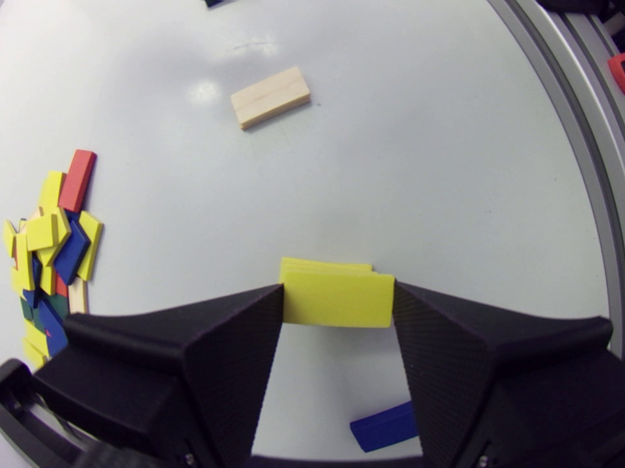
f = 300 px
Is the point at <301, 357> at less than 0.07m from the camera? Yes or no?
No
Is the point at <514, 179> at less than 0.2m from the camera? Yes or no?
Yes
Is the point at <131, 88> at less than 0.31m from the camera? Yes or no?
Yes
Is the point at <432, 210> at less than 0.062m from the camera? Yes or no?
No
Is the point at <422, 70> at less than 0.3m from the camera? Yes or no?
Yes
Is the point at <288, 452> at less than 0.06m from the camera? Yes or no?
No
